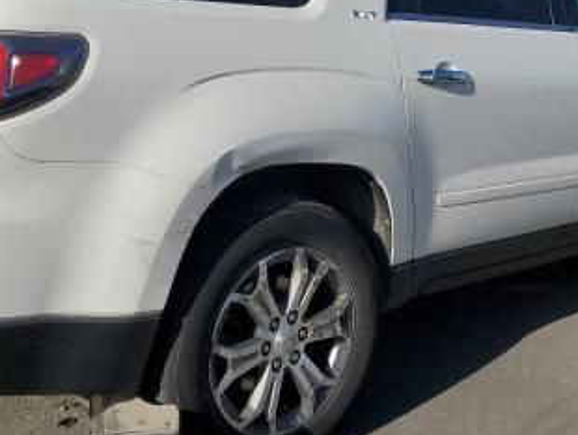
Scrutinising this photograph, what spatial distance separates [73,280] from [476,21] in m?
1.81

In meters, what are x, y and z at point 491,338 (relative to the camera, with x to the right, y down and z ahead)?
(0.85, 0.51, 4.30)

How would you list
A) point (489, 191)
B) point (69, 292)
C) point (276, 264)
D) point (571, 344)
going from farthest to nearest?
point (571, 344) → point (489, 191) → point (276, 264) → point (69, 292)

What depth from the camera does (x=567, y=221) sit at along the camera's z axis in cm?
404

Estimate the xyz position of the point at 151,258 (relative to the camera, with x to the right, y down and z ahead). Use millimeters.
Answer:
(-351, 104, 2550)

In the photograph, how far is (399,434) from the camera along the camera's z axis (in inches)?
134

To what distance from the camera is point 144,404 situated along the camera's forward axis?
111 inches

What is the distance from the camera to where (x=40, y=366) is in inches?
100

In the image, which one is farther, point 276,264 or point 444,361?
point 444,361

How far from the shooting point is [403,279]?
3.37m

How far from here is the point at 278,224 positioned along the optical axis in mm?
2856

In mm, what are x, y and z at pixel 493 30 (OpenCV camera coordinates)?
(734, -671, 3551)

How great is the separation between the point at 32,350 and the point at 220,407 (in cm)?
62

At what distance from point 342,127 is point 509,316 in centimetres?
198

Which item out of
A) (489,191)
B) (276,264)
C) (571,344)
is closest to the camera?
(276,264)

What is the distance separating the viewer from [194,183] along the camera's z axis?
8.46ft

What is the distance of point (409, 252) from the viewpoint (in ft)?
11.0

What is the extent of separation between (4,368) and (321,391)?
107 cm

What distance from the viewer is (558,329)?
4.47 m

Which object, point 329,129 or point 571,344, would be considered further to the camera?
point 571,344

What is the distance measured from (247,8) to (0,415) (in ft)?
5.24

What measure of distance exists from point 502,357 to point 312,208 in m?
1.52
